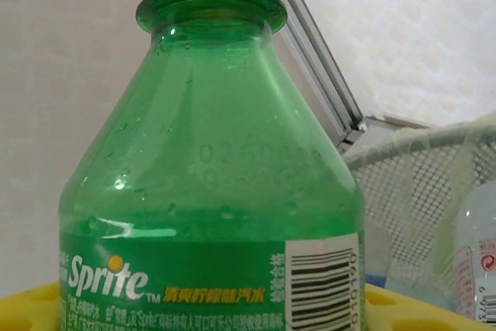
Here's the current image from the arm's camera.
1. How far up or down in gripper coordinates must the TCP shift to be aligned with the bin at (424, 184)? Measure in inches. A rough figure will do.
It's 1 in down in the gripper's frame.
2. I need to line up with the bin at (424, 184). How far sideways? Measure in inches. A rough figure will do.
My estimate is 4 in to the right.
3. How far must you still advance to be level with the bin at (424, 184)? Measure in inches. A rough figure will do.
About 4 in along the axis.
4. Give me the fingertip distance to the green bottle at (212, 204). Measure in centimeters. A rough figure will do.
About 5 cm straight-line.
